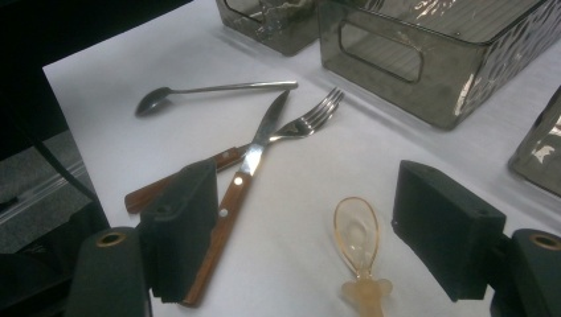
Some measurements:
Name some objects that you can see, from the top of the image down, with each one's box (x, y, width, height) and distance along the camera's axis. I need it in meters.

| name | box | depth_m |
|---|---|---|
| transparent gray plastic bin | [319, 0, 242, 129] | 0.194 |
| transparent gray plastic bin | [217, 0, 101, 55] | 0.307 |
| metal spoon | [136, 82, 162, 34] | 0.307 |
| transparent gray plastic bin | [508, 87, 53, 110] | 0.177 |
| beige plastic baby spoon | [333, 197, 60, 120] | 0.194 |

